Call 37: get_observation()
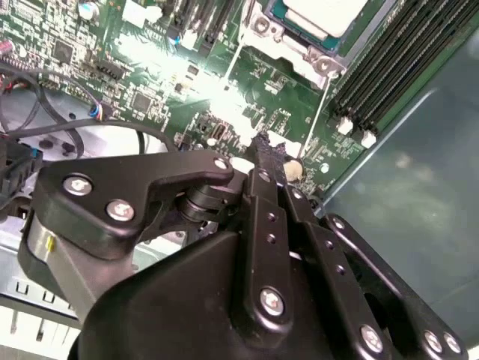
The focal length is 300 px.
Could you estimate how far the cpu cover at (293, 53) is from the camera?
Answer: 18.2 cm
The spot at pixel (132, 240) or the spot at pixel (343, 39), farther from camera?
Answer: The spot at pixel (343, 39)
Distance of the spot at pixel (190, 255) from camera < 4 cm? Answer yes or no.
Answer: No
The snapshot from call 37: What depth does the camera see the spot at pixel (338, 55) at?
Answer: 18.9 cm
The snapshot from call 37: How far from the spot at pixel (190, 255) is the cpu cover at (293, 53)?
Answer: 15.2 cm
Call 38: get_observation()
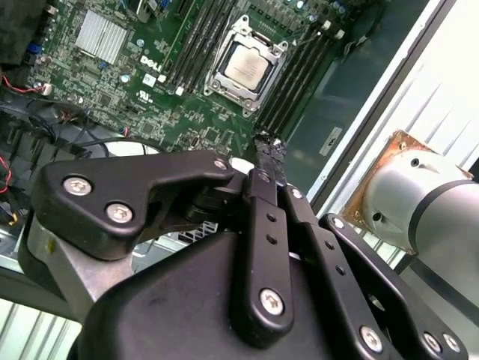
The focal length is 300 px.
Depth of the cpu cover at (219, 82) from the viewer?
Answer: 35.9 cm
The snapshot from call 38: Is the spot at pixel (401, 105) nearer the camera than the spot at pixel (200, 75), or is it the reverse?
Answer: The spot at pixel (200, 75)
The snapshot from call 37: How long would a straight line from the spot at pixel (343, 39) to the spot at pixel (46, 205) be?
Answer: 17.9 cm
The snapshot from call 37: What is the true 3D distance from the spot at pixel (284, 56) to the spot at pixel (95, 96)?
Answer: 13.7 cm
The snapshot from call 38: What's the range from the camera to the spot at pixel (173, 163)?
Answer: 9.9 cm
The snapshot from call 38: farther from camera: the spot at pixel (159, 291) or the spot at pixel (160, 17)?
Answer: The spot at pixel (160, 17)
